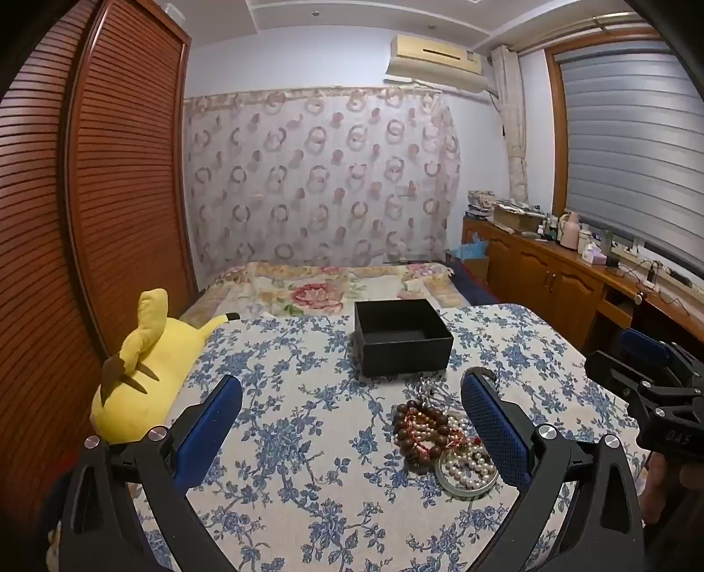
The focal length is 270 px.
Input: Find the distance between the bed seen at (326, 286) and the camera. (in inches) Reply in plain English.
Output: The distance from the camera to the bed seen at (326, 286) is 54.1 in.
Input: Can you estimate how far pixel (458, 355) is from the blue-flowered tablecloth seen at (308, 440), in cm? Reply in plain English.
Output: Measured in 3D, the distance from the blue-flowered tablecloth seen at (308, 440) to pixel (458, 355) is 26.7 cm.
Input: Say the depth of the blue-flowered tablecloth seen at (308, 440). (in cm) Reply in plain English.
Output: The blue-flowered tablecloth seen at (308, 440) appears at a camera distance of 27.0 cm.
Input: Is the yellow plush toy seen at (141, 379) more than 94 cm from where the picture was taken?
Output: no
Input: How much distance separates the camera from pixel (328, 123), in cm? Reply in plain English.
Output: Seen from the camera, pixel (328, 123) lies at a depth of 181.3 cm.
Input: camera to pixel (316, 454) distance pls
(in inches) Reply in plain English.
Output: In camera coordinates, pixel (316, 454) has a depth of 9.9 in.
